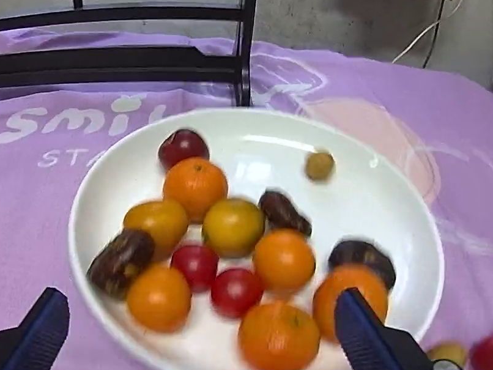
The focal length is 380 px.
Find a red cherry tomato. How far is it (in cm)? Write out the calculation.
Pixel: (197, 262)
Endpoints: (181, 246), (212, 282)
Span in pixels = √((212 - 181)² + (282 - 246)²) = 48 px
Real span ≈ 2.8 cm
Depth = focal length · real span / span in pixels = 380 · 2.8 / 48 = 22.2 cm
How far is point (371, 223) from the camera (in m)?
0.273
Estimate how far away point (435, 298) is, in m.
0.191
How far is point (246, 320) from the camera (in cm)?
18.6
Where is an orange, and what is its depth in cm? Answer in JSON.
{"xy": [275, 336], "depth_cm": 17.3}
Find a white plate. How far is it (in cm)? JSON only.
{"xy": [367, 198], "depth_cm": 28.8}
